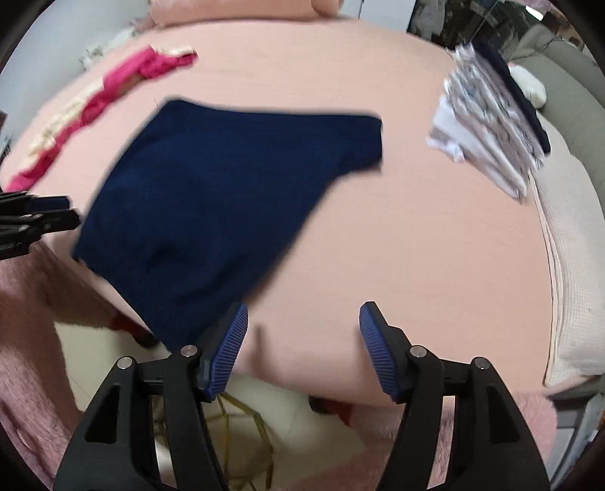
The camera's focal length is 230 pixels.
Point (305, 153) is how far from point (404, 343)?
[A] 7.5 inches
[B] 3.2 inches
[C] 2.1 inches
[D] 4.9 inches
A

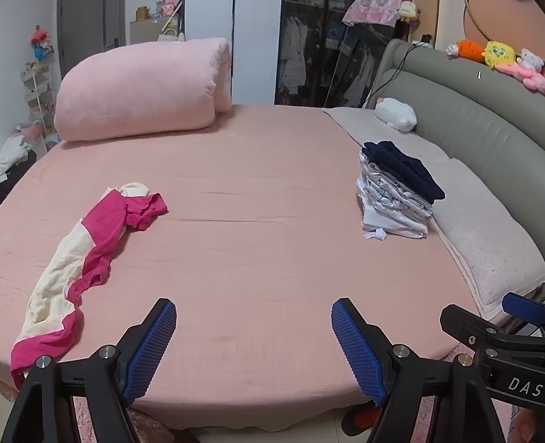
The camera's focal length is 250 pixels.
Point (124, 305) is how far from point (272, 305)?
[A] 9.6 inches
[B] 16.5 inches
A

